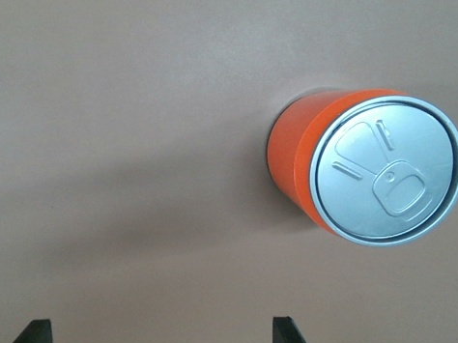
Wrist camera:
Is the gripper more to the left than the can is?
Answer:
yes
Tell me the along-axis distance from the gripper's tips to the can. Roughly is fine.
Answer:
24 cm
